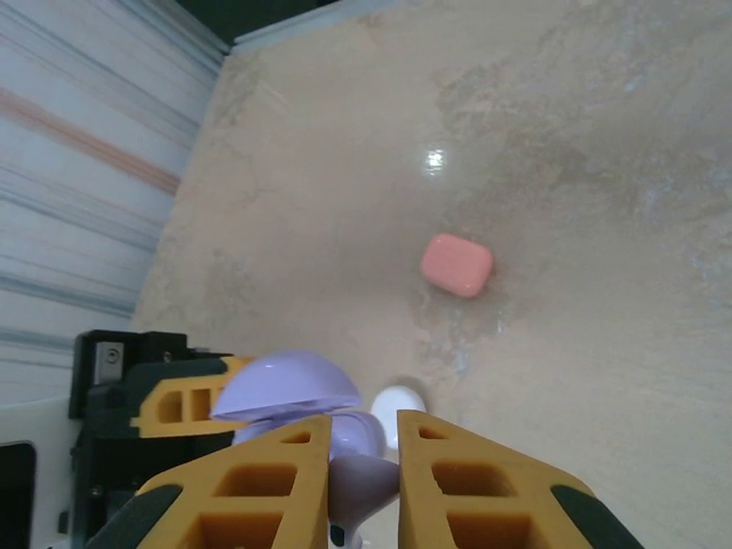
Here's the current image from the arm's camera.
quick check: the spot at (366, 45) or the pink case at pixel (456, 264) closer to cam?
pink case at pixel (456, 264)
quick check: the spot at (639, 204) or the spot at (533, 124) closer to cam?
spot at (639, 204)
quick check: the spot at (676, 475) or the spot at (229, 438) closer to cam?
spot at (229, 438)
